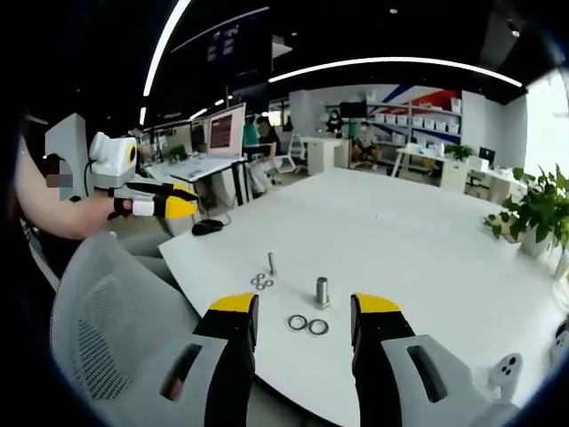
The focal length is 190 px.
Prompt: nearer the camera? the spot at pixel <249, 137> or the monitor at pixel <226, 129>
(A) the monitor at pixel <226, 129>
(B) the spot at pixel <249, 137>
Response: A

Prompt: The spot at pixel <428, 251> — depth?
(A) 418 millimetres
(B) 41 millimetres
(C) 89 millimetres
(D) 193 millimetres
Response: A

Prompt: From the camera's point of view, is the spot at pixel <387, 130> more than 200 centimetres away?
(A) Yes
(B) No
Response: A

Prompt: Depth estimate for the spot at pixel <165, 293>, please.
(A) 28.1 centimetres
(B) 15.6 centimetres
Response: A

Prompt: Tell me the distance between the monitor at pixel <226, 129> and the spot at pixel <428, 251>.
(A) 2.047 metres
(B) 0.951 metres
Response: B

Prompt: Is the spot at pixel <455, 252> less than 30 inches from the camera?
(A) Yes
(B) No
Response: A

